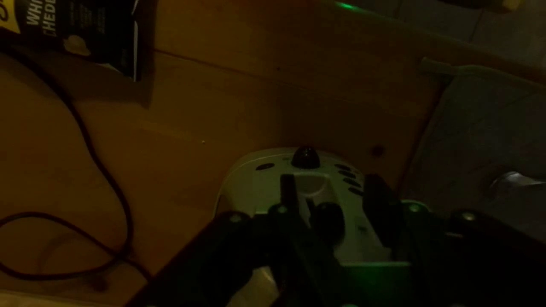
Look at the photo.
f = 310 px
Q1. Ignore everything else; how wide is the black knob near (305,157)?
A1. Around 0.024 meters

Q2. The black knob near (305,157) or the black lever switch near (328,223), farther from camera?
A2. The black knob

